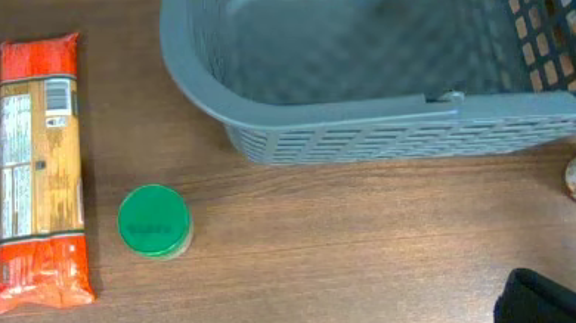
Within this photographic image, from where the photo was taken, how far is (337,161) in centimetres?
51.9

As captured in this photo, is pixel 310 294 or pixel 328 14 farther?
pixel 328 14

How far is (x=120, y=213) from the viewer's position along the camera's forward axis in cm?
44.0

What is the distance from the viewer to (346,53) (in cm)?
57.1

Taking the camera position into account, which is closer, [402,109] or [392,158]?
[402,109]

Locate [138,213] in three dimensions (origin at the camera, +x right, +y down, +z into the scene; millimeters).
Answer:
(-140, 48, 442)

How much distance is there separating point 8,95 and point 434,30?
508 mm

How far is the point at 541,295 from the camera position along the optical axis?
0.094 metres

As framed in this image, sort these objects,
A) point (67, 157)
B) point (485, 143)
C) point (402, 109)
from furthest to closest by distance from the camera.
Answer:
point (67, 157) → point (485, 143) → point (402, 109)

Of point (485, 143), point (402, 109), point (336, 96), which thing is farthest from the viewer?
point (336, 96)

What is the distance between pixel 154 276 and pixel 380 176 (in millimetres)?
277

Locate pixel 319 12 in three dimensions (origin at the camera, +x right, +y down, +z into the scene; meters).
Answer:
(0.038, -0.184, 0.583)

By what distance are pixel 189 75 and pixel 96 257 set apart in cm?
31.5

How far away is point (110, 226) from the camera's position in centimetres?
51.6

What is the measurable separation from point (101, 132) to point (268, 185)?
203 mm

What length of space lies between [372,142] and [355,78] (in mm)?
172

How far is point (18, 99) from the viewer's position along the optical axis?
511 mm

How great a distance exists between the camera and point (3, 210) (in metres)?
0.483

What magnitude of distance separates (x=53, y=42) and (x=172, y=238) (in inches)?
11.26

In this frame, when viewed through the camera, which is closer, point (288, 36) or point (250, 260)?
point (250, 260)

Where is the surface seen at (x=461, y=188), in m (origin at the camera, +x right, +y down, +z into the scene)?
(0.201, 0.030, 0.574)

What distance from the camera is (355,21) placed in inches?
23.03

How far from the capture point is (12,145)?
1.634 feet
